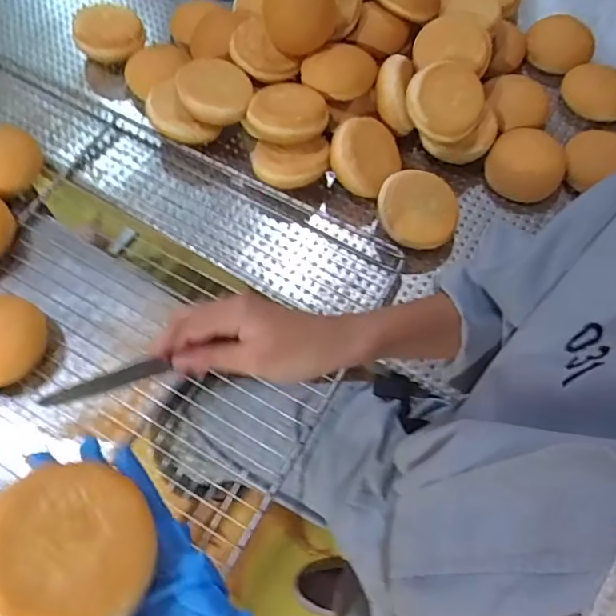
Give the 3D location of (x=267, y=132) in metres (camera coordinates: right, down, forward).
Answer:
(-0.049, -0.211, 0.678)

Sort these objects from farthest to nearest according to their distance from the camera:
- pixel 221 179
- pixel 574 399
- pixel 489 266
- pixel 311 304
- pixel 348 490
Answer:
pixel 221 179 > pixel 311 304 > pixel 348 490 > pixel 489 266 > pixel 574 399

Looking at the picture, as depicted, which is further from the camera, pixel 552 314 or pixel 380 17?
pixel 380 17

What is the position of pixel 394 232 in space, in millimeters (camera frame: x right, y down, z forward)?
(105, -92, 690)

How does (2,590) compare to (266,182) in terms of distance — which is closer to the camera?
(2,590)

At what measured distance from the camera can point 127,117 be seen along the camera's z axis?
2.569ft

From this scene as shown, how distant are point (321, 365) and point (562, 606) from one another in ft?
0.654

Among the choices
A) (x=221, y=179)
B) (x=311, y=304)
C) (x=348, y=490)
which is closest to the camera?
(x=348, y=490)

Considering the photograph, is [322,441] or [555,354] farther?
[322,441]

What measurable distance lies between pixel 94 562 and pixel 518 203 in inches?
25.28

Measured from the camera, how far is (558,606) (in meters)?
0.201

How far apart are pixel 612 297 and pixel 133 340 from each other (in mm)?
511

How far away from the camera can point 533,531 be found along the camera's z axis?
21.6cm

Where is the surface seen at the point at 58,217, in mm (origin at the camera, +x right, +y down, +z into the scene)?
(-311, -113, 704)

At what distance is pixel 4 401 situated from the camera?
60.0 cm

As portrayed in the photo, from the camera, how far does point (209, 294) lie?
65.2 centimetres

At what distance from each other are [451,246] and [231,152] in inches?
12.69

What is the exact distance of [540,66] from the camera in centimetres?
82.5

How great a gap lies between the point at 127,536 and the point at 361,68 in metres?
0.617

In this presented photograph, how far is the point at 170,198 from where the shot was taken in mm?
718

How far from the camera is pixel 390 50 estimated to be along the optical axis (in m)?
0.774

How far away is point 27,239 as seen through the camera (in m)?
0.684

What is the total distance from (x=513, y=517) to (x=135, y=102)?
0.756m
